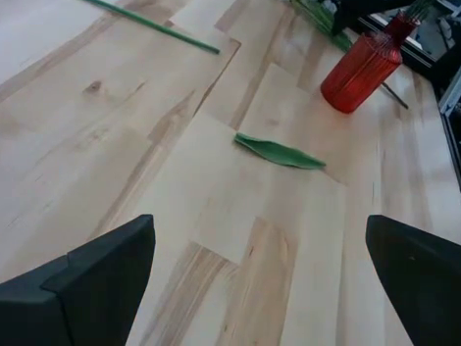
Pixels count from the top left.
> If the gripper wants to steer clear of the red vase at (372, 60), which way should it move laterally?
Left.
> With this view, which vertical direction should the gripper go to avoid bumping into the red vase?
Down.
